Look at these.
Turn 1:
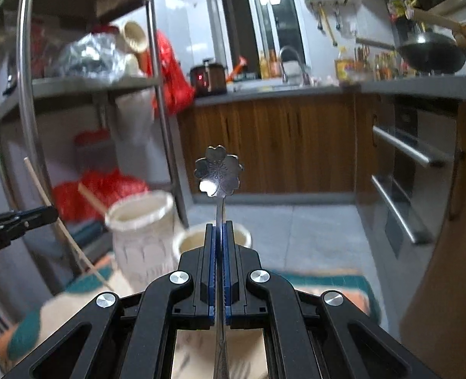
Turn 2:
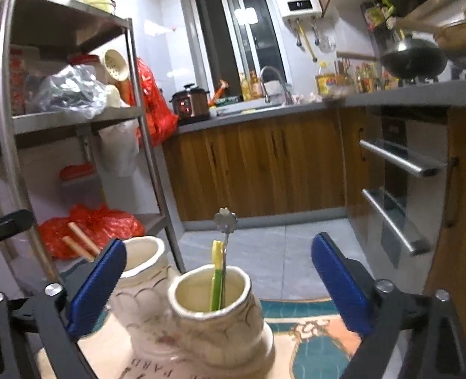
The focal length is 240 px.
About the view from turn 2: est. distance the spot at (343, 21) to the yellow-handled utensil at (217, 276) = 194.4 cm
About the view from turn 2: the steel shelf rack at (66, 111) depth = 45.7 cm
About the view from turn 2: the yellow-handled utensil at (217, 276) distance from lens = 23.9 cm
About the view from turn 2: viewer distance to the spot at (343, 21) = 132.3 cm
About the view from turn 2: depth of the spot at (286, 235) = 149.9 cm
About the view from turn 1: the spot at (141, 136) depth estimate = 107.7 cm
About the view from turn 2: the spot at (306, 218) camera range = 156.8 cm
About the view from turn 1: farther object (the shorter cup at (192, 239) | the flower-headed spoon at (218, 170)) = the shorter cup
